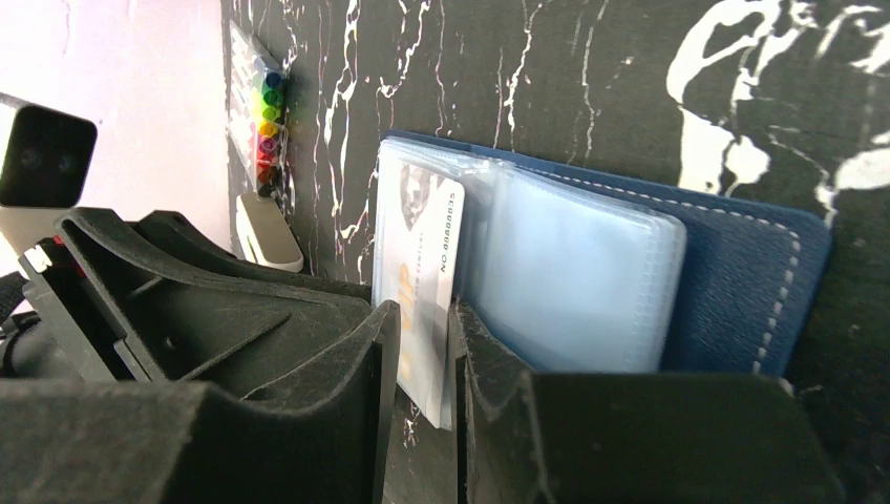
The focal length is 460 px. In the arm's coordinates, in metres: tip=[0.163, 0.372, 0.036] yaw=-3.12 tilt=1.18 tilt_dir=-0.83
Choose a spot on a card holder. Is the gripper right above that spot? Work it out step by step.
Card holder: at (758, 244)
Where the gripper would land: (436, 308)
Gap right in the image ≈ 0.090 m
Gap up in the image ≈ 0.026 m
Image right, in the arm's axes = (cos(yaw), sin(yaw)) = (cos(-3.12), sin(-3.12)) = (-1.000, -0.022)
Image up, in the arm's axes = (-sin(yaw), cos(yaw)) = (0.022, -1.000)
Move = gap right × image right + gap up × image up = 0.090 × (-1.000, -0.022) + 0.026 × (0.022, -1.000) = (-0.089, -0.028) m
Goal = tip + move = (0.163, 0.372) + (-0.089, -0.028) = (0.074, 0.344) m
Length of the move = √((-0.089)² + (-0.028)²) = 0.093 m
Lined up (within 0.02 m)? 0.093 ≥ 0.02, so no
